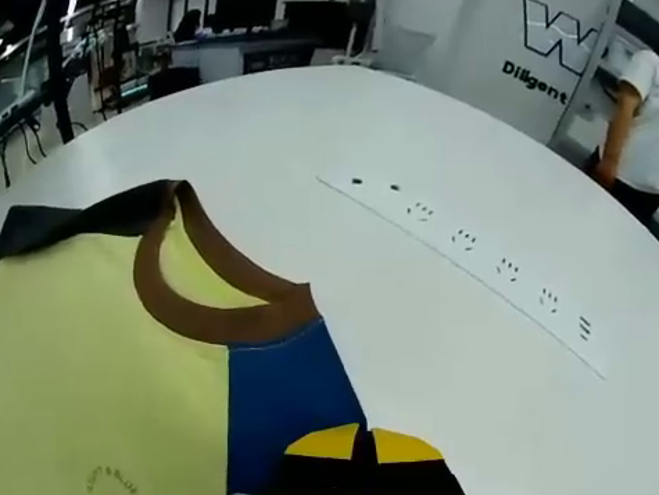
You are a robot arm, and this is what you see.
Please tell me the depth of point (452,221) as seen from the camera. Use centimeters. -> 23 centimeters.
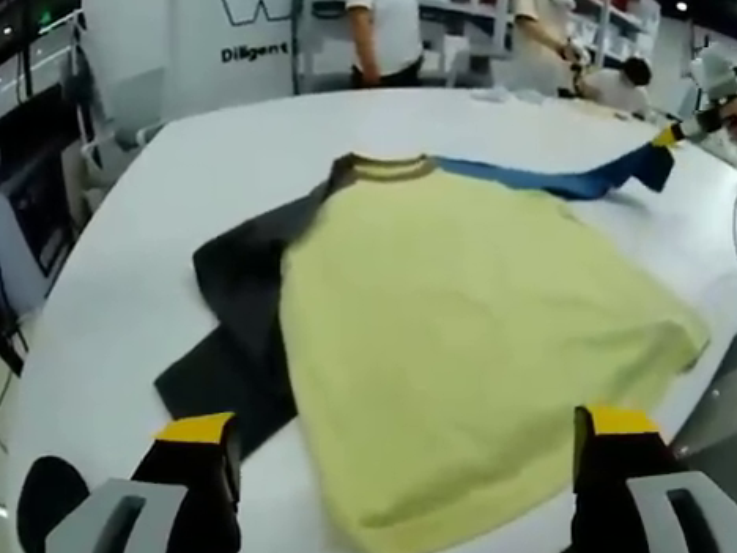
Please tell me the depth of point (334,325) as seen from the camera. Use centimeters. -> 23 centimeters.
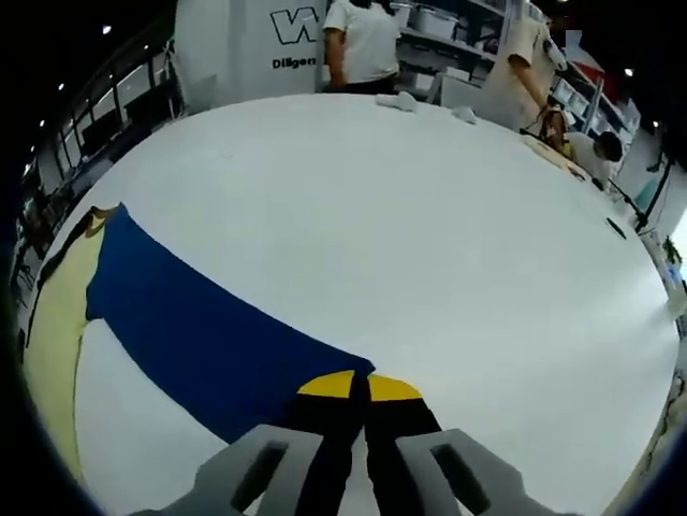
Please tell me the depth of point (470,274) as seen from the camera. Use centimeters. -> 18 centimeters.
